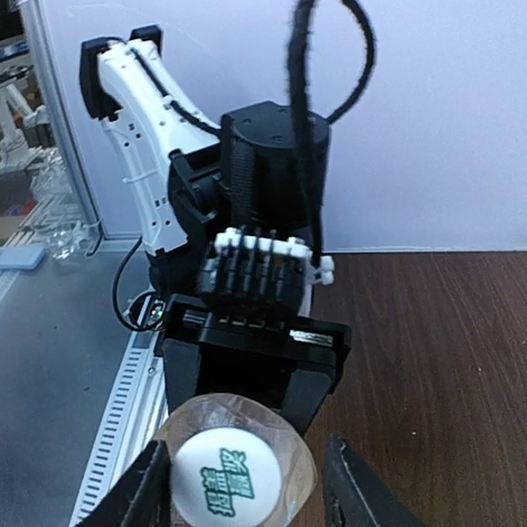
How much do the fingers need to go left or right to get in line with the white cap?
Around 6 millimetres to the left.

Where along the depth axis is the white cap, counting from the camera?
That's 83 millimetres.

